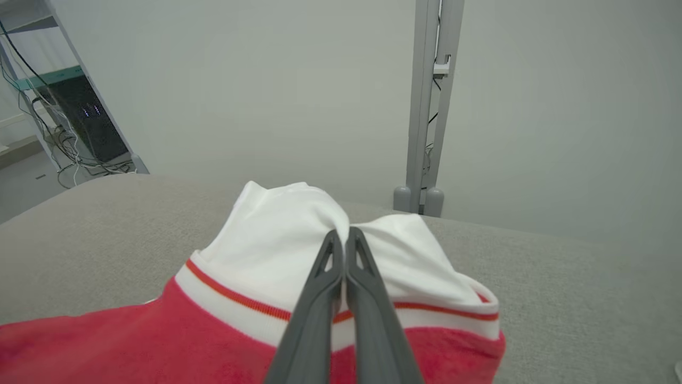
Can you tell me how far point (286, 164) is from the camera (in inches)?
26.89

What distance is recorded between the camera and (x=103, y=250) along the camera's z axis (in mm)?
366

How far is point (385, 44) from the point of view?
0.452m

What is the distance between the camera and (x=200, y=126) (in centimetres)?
73.5

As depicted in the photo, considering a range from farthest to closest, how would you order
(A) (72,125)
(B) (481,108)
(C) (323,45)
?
(A) (72,125) > (C) (323,45) > (B) (481,108)

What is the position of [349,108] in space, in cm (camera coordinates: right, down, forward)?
(1.7, -21.2, 53.8)

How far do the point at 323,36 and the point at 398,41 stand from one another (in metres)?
0.142

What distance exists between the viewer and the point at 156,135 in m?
0.834

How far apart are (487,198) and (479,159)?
8.7 centimetres

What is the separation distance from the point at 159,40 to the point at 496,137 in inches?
31.50

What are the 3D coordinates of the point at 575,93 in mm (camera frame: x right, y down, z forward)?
(356, -180, 385)

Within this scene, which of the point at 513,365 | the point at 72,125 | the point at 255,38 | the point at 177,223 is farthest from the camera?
the point at 72,125

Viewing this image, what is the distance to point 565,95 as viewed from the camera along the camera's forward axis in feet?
1.286

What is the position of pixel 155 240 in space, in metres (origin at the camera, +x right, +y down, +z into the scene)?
(-0.264, 0.040, 0.371)

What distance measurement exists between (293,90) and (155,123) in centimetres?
52.7

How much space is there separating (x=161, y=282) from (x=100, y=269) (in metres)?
0.110

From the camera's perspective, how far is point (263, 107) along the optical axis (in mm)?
620

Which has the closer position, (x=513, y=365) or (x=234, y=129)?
(x=513, y=365)

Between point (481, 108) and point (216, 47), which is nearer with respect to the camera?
point (481, 108)

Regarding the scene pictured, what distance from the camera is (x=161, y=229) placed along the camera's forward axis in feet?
1.299

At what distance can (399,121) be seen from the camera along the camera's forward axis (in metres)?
0.513

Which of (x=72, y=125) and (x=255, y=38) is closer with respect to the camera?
(x=255, y=38)

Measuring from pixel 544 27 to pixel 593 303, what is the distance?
1.235 ft
